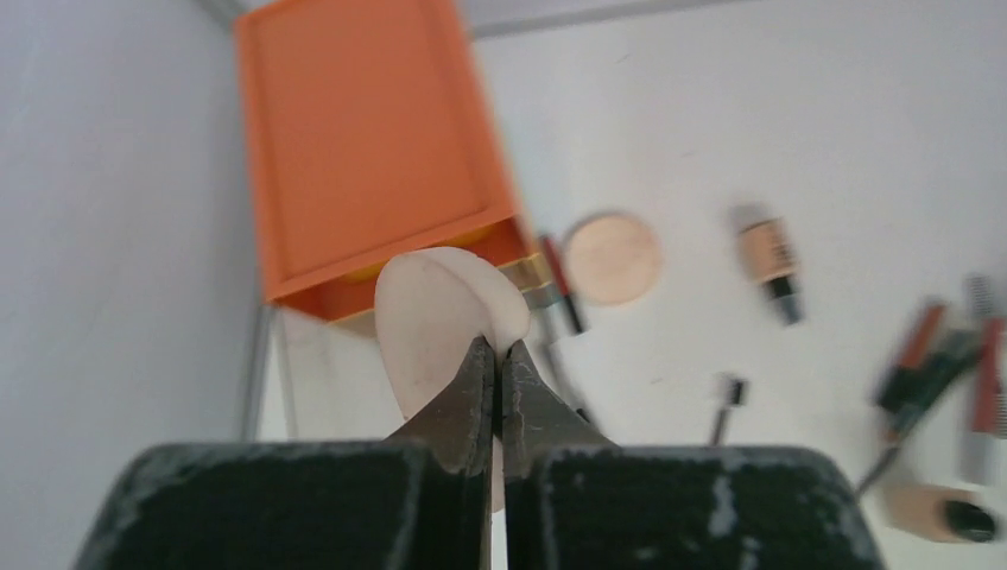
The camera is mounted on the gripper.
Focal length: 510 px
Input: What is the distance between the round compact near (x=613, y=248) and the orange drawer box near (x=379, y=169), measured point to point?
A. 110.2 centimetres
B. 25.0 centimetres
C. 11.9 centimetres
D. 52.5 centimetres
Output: B
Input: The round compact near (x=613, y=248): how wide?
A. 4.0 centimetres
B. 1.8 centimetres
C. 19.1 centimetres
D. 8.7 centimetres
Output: D
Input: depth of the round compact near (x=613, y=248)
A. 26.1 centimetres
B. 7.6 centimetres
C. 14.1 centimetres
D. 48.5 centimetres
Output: D
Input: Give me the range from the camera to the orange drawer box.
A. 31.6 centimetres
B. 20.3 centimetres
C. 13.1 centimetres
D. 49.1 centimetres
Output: A
